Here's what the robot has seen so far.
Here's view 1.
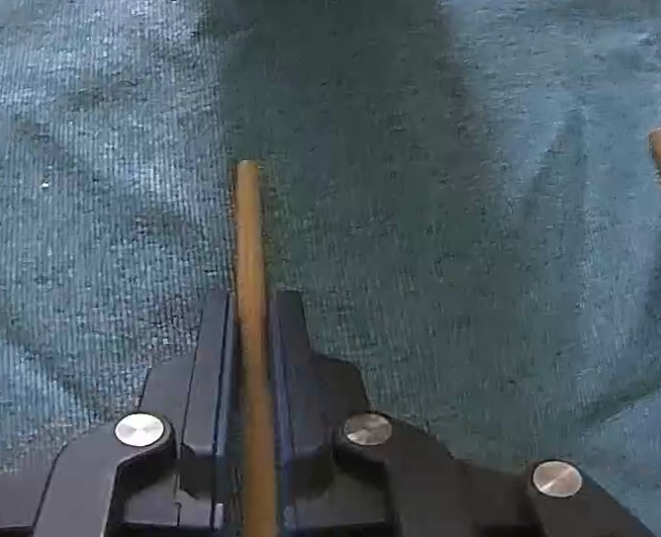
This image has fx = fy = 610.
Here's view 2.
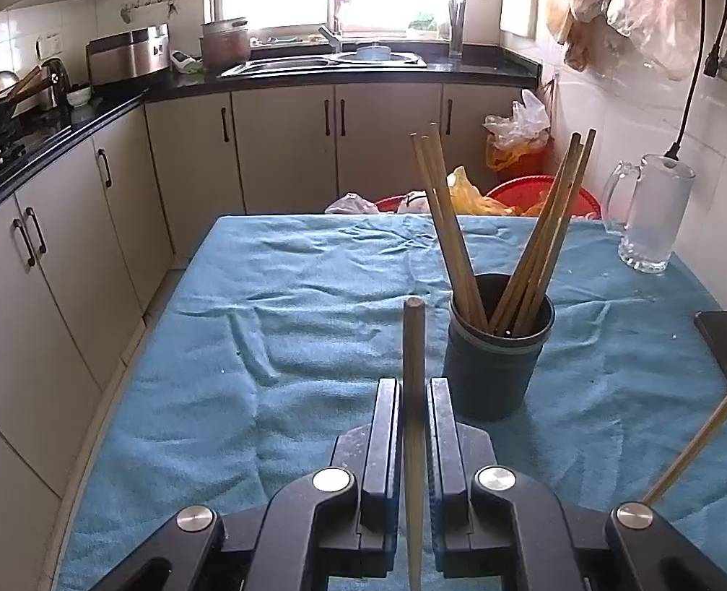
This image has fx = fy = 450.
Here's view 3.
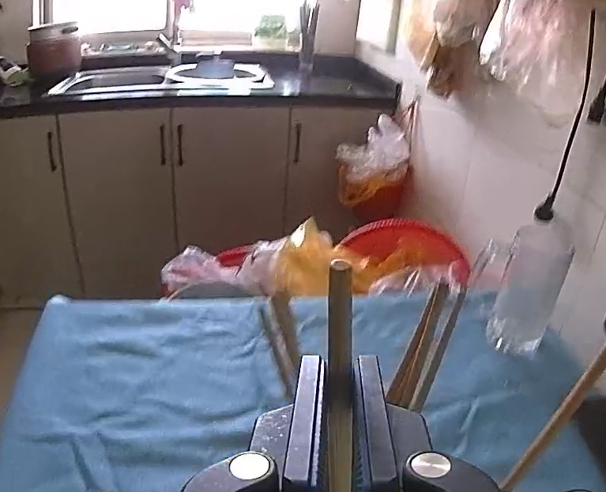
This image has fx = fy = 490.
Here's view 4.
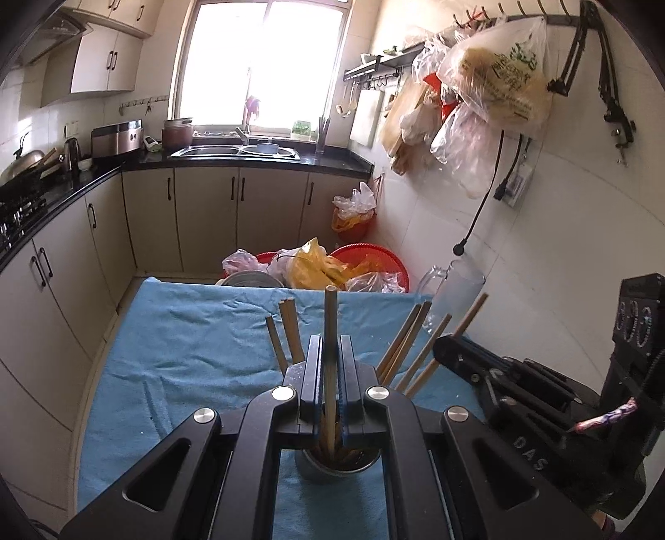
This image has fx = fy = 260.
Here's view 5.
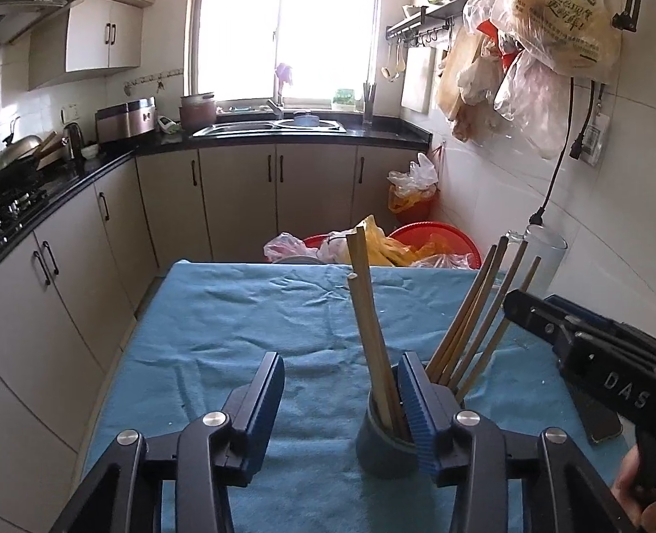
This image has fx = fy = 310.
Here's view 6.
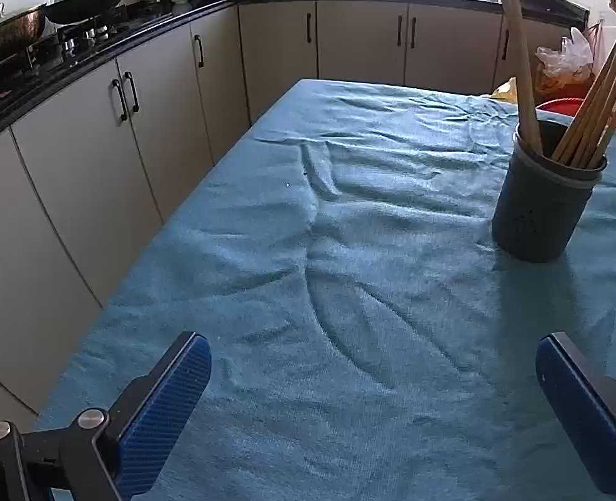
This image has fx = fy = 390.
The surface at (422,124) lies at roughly 478 millimetres from the camera.
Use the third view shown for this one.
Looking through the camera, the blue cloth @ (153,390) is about 495 millimetres away.
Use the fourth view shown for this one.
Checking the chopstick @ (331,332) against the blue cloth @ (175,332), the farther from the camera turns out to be the blue cloth.
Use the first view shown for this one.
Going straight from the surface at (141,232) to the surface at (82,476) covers 71 millimetres.
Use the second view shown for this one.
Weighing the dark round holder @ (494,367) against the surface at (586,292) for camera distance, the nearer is the dark round holder @ (494,367).
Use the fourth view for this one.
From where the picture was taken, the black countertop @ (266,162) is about 1183 millimetres away.
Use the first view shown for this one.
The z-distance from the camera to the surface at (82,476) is 73 millimetres.
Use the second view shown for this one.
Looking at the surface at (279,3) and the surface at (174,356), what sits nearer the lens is the surface at (174,356).
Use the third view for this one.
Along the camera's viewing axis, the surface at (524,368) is 564 millimetres out.
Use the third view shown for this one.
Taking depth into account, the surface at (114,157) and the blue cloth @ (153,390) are 1116 millimetres apart.
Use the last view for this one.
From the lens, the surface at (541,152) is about 268 millimetres away.
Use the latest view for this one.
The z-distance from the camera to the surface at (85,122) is 850 millimetres.
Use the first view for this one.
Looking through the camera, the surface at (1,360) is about 117 millimetres away.
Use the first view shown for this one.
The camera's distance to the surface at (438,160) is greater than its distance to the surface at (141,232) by 22 millimetres.
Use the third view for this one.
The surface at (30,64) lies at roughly 1532 millimetres from the camera.
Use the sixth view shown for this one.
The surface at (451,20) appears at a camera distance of 1186 millimetres.
